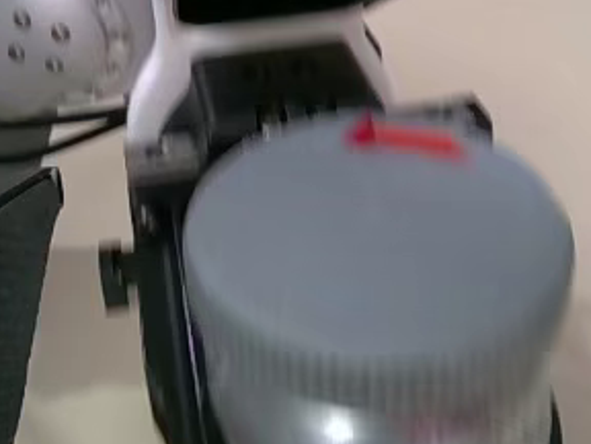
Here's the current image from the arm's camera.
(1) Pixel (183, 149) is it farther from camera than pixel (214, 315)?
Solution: Yes
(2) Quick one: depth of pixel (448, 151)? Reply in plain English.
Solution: Its depth is about 108 mm.
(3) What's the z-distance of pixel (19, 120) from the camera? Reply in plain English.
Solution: Around 258 mm.
